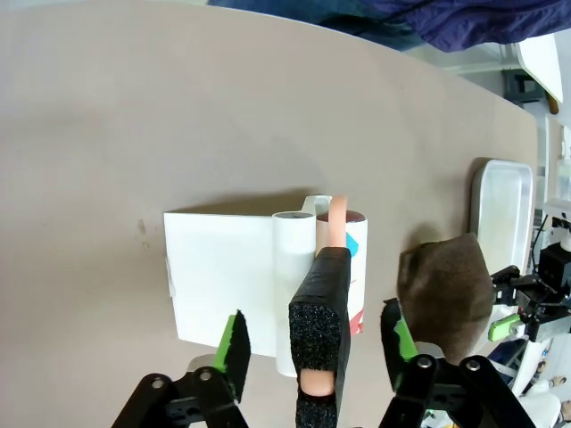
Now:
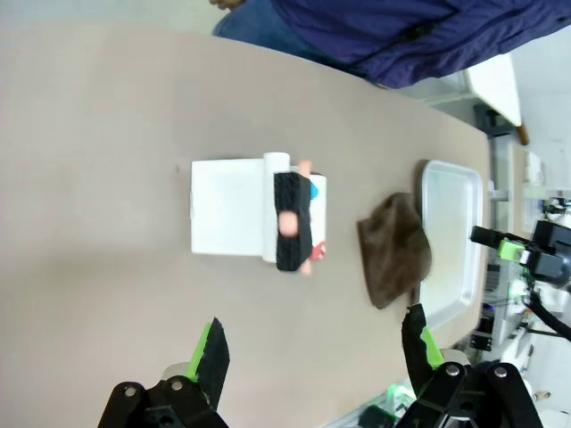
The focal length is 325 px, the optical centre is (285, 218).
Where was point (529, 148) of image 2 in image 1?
[560, 119]
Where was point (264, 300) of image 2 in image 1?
hidden
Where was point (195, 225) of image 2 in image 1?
[178, 305]
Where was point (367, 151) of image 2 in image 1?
[417, 157]
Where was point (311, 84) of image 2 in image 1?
[344, 67]
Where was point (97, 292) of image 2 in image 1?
[64, 393]
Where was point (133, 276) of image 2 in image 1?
[104, 374]
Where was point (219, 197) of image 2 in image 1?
[208, 272]
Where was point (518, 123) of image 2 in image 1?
[561, 99]
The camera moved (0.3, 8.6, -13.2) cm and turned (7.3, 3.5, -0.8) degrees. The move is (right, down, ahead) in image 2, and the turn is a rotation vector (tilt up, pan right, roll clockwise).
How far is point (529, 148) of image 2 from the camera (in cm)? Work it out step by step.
In image 1: (560, 119)
Lens distortion: too large to triangulate
Estimated depth ≈ 276.1 cm
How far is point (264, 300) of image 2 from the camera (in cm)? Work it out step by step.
In image 1: hidden, so can't triangulate
Estimated depth ≈ 41.4 cm
